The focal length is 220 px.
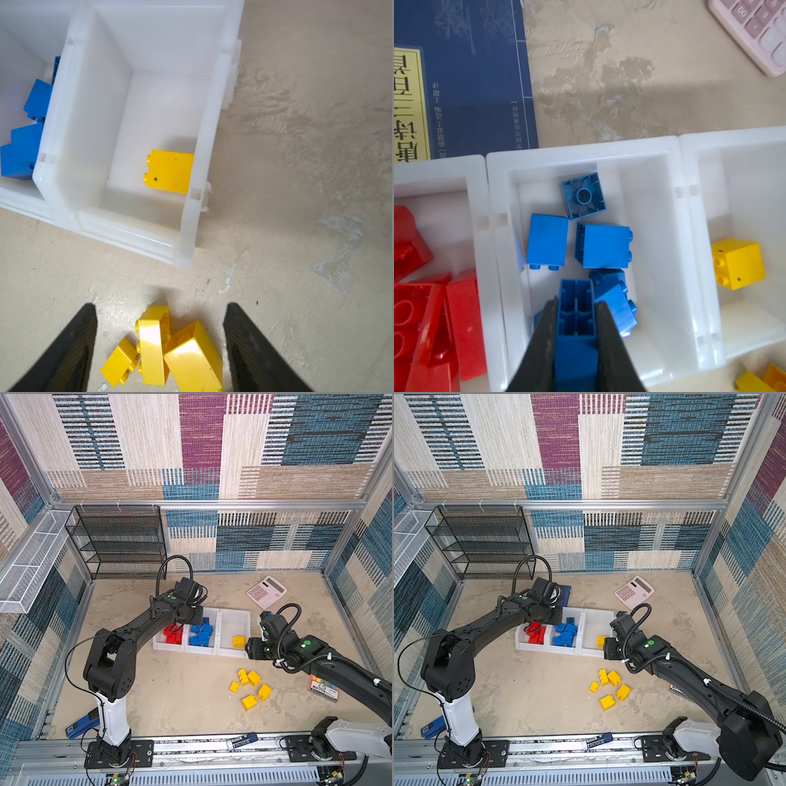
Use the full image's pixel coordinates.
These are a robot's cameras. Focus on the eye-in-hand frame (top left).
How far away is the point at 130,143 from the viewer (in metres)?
0.226

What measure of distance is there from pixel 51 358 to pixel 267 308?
18.4 cm

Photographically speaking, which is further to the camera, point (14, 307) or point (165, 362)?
point (14, 307)

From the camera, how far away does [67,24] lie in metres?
0.176

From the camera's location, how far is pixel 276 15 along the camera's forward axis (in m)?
0.224

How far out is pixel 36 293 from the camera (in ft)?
0.755

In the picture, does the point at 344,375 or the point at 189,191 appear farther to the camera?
the point at 344,375

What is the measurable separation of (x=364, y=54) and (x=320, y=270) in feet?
0.577

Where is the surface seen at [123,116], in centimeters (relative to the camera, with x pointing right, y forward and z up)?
(-7.9, 23.0, 8.1)

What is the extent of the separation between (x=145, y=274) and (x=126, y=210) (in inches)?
2.49

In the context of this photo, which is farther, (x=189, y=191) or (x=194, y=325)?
(x=194, y=325)

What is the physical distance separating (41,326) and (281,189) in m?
0.287

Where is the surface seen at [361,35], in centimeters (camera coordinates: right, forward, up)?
(14.0, 21.4, 13.0)

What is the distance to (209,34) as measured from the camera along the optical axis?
0.167 m

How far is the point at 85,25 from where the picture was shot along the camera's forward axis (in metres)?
0.157

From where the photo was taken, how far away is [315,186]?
208 millimetres

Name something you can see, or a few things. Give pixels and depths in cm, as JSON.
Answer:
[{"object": "containers", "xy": [122, 235], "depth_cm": 18.1}]

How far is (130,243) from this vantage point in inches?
7.23
